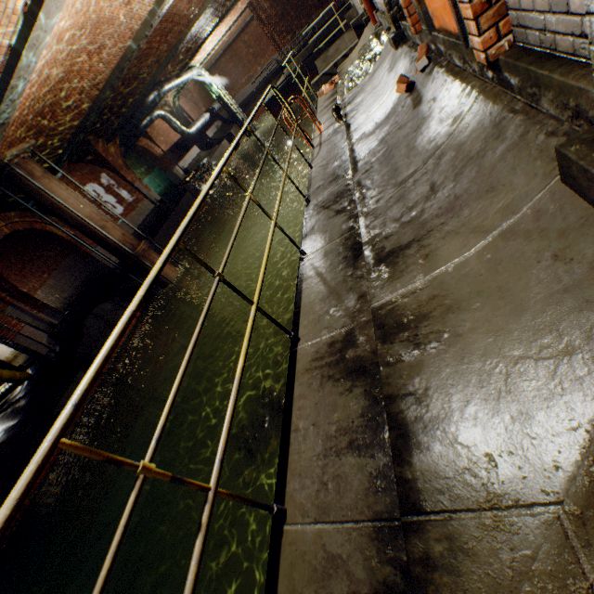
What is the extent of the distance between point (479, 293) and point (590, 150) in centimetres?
72

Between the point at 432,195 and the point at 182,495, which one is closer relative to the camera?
the point at 432,195

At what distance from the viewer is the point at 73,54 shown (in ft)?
24.8

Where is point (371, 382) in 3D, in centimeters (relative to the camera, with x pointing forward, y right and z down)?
(190, 48, 55)

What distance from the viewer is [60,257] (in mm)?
15203

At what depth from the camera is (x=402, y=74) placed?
152 inches

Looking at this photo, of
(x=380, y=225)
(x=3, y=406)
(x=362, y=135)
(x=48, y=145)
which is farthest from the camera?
(x=3, y=406)

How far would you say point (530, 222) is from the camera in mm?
1504

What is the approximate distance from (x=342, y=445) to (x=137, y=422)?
445 inches

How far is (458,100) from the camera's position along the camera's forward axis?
2516 mm

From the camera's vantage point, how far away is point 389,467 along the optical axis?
1.54 m

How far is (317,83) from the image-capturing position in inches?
372

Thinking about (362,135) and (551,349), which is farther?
(362,135)

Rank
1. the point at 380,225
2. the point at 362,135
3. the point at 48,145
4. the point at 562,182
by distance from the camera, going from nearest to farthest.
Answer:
the point at 562,182 < the point at 380,225 < the point at 362,135 < the point at 48,145

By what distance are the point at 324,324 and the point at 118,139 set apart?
19858 millimetres

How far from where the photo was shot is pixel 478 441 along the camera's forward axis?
49.1 inches

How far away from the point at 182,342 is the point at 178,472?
5143 millimetres

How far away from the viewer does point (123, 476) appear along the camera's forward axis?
31.2 ft

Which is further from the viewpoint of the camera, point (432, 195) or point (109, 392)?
point (109, 392)

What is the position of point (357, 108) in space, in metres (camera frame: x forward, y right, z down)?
(5.25, 1.07, -3.34)

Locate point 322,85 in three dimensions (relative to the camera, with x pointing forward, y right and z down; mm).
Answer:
(9500, 816, -6754)

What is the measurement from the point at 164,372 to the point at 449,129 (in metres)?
12.5

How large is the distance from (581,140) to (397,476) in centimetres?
165
